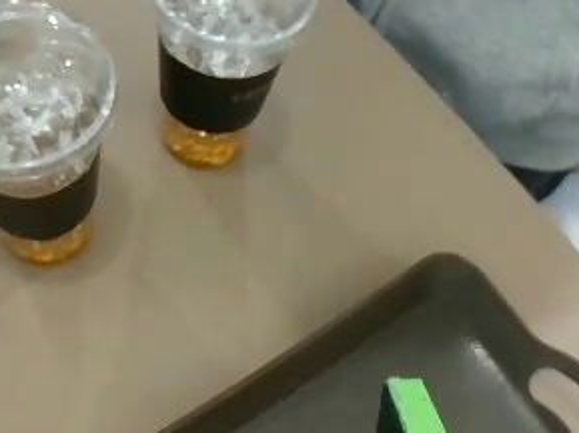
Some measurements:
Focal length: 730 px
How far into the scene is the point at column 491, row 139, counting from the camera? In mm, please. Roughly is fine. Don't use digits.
six hundred thirty millimetres

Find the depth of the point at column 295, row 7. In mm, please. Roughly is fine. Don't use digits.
three hundred sixty millimetres

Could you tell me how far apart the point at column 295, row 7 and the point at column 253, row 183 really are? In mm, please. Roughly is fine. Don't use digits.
one hundred fifty-two millimetres

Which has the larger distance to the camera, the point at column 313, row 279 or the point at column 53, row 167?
the point at column 313, row 279

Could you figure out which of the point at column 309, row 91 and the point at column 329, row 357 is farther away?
the point at column 309, row 91

